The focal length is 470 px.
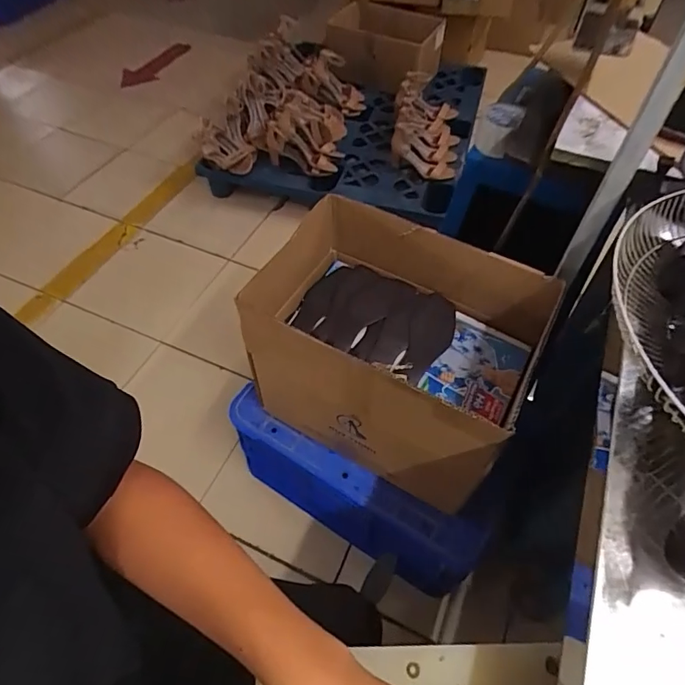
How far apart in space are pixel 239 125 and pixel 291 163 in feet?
1.273

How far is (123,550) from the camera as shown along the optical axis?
0.338m

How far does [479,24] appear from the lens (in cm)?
221.6

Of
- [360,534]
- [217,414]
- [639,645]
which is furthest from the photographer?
[217,414]

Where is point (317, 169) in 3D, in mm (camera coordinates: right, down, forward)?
(-95, -650, 1768)

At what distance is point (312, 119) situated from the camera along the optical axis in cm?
186.7

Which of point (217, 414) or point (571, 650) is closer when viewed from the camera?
point (571, 650)

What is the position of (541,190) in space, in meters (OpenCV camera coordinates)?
(0.346, -0.265, 0.818)

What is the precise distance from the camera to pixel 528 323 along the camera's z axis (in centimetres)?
83.6

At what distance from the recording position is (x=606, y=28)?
65.6cm

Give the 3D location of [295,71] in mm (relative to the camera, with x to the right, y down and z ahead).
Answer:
(-224, -1286, 2230)

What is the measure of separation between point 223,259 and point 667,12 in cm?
137.2

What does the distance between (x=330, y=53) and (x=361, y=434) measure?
190.7cm

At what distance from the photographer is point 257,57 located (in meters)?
2.114

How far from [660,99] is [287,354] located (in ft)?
1.926

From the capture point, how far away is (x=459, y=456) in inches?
27.43

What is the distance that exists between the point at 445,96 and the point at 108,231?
65.19 inches

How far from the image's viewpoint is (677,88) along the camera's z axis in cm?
55.2

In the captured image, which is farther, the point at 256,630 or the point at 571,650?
the point at 571,650

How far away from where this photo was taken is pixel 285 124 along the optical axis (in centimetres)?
175.8

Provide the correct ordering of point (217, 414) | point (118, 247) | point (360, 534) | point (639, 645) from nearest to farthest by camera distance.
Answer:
point (639, 645), point (360, 534), point (217, 414), point (118, 247)

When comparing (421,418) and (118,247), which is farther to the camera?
(118,247)

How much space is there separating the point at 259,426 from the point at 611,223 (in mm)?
740
